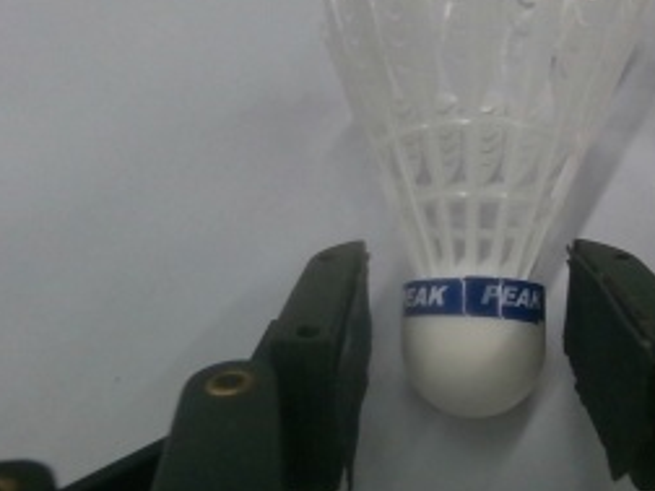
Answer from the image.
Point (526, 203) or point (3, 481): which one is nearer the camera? point (3, 481)
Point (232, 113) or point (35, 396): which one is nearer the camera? point (35, 396)
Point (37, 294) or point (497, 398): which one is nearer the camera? point (497, 398)
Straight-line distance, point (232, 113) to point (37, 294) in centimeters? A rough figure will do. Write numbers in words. six centimetres
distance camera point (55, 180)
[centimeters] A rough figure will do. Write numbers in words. fourteen centimetres
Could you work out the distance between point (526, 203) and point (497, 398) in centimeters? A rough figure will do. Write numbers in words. three centimetres
